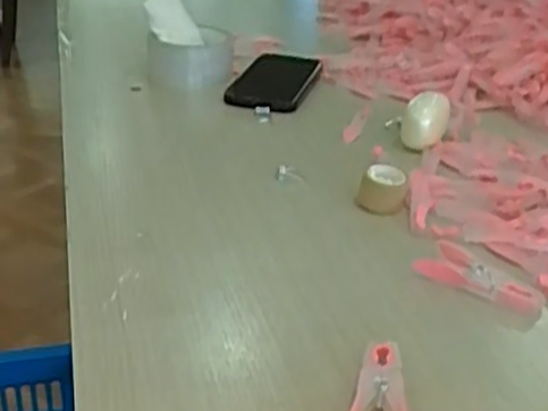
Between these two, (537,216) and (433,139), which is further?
(433,139)

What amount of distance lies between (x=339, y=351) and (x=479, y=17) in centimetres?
72.9

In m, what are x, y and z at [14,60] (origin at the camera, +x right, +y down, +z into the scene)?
(-0.657, -0.366, 1.913)

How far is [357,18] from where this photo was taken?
43.56 inches

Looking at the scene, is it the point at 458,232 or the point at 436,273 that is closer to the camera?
the point at 436,273

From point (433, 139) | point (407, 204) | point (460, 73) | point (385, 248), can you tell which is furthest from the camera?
point (460, 73)

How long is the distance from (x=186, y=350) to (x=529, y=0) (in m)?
0.799

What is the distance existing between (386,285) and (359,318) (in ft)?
0.139

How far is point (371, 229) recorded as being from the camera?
0.555 m

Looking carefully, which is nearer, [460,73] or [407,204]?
[407,204]

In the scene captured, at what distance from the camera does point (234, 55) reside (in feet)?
2.846

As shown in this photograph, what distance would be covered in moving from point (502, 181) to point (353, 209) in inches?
5.67

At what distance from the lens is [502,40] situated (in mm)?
931

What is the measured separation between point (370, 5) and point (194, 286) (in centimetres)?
77.0

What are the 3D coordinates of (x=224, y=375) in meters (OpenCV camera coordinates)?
(-0.026, 0.090, 0.401)

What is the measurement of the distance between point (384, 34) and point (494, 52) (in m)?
0.187

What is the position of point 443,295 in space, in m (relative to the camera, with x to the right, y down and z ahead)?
(0.106, 0.057, 0.478)

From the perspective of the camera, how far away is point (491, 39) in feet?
3.096

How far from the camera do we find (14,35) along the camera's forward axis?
70.51 inches

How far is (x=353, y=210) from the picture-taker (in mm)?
591

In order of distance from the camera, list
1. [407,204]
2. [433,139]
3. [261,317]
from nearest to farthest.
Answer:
[261,317] < [407,204] < [433,139]

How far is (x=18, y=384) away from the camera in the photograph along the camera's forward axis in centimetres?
87.3

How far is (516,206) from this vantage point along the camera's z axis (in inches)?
22.89
